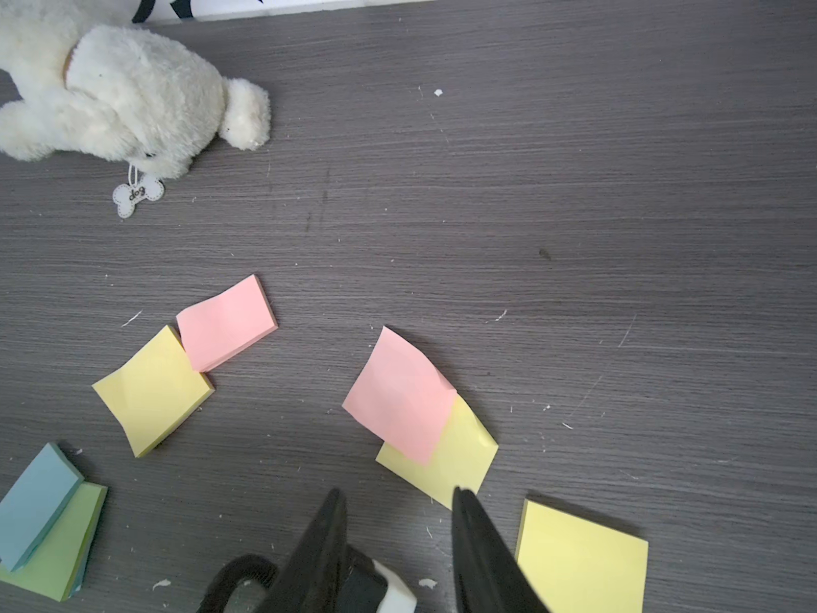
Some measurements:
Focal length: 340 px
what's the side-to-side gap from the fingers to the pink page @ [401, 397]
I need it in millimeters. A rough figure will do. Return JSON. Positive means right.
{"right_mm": -5}
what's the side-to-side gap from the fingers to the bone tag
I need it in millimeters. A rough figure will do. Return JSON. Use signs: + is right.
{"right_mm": -268}
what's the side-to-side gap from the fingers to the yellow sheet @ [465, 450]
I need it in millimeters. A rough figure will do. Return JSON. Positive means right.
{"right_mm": 42}
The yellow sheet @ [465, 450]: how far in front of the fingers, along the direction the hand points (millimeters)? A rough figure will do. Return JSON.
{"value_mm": 118}
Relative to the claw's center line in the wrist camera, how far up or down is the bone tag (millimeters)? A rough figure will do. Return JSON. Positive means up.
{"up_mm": 34}
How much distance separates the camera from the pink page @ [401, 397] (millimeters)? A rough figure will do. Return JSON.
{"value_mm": 260}
